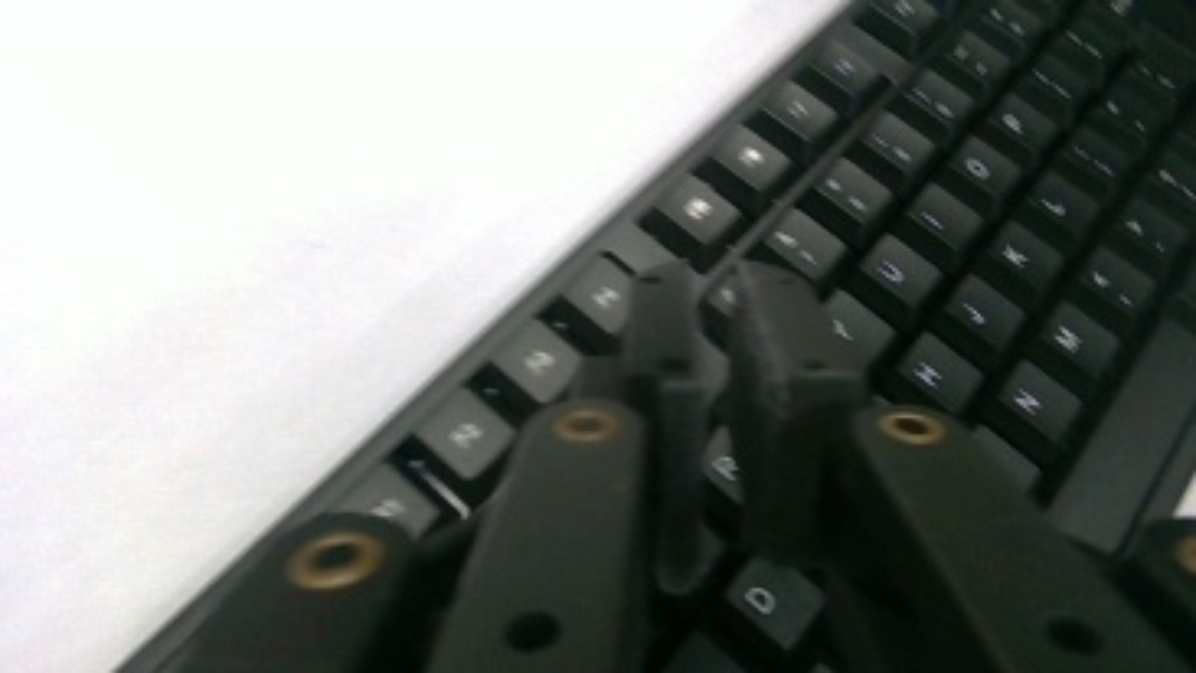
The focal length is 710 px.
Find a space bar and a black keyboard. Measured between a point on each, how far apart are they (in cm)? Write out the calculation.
Space bar: at (1096, 508), depth ≈ 13.6 cm
Black keyboard: at (1037, 171), depth ≈ 16.9 cm
Gap across the image ≈ 7.6 cm
Depth gap = 16.9 − 13.6 = 3.3 cm
Total distance = √(gap across the image² + depth gap²) = √(7.6² + 3.3²) = 8.3 cm
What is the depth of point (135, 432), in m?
0.140
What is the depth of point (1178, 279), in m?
0.162
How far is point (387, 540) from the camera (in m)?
0.062
